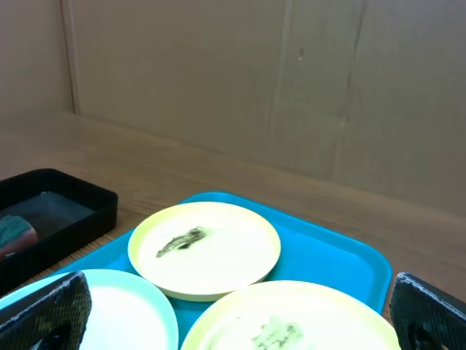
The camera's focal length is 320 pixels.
### What depth does the camera see the pale plate seen at <337, 324> at? Reply in plain English.
I'd estimate 29.6cm.

### Tell me whether the hand should shift up or down, as the wrist camera sees it, to point at the pale plate seen at <337, 324>. Reply in plain English.
Camera frame says down.

### is the pale plate seen at <337, 324> on the gripper's right side
yep

